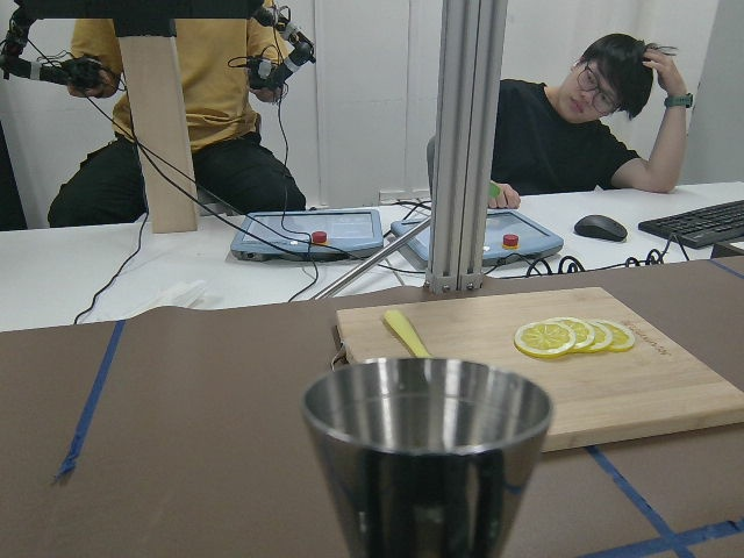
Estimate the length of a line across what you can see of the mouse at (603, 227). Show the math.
Physical size ≈ 10.1 cm
Endpoints: (576, 223), (625, 231)
Size in pixels = sqrt((625 - 576)^2 + (231 - 223)^2) = 50 px
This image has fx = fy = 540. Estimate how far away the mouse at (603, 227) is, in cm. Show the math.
Distance from the camera = focal length * physical size / size in pixels = 540 * 10.1 / 50 = 109.1 cm
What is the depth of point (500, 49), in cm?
56.8
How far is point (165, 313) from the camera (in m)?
0.624
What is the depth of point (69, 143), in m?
2.196
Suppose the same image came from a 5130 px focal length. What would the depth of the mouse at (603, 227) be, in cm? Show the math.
Distance from the camera = focal length * physical size / size in pixels = 5130 * 10.1 / 50 = 1036.3 cm
